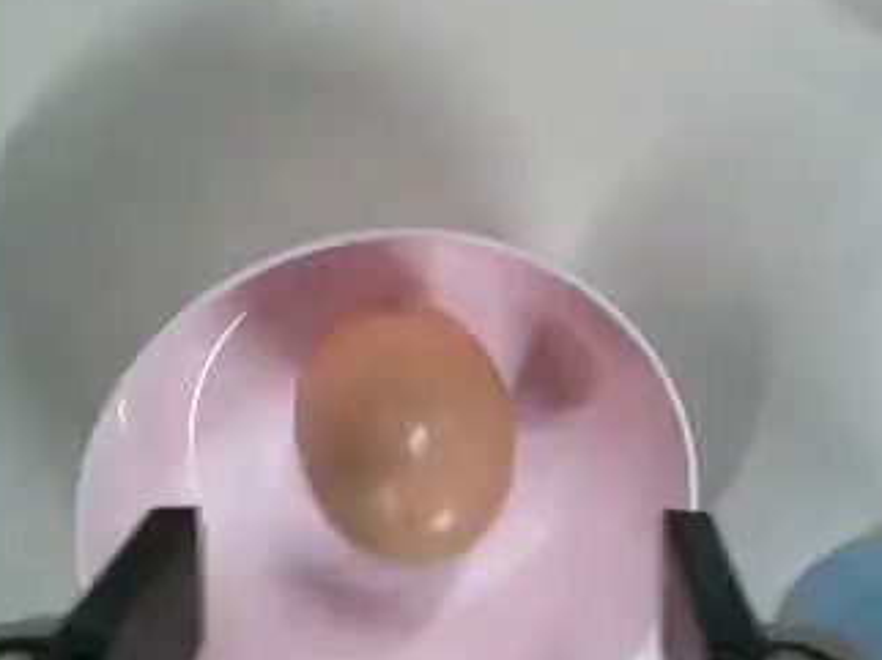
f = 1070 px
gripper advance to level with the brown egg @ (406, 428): 4 cm
